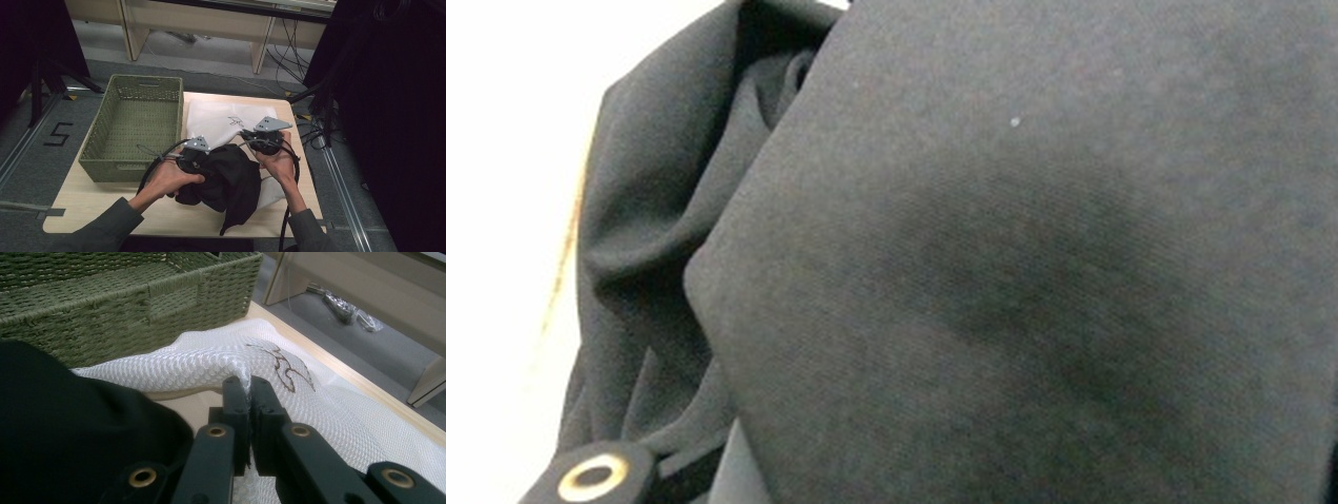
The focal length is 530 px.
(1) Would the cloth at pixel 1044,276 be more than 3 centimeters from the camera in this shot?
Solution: yes
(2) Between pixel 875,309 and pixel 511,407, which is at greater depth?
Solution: pixel 511,407
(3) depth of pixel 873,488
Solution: 6.3 centimeters
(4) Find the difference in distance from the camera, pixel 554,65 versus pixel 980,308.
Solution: 28.1 centimeters
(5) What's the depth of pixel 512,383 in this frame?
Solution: 22.0 centimeters
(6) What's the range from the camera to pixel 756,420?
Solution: 6.9 centimeters
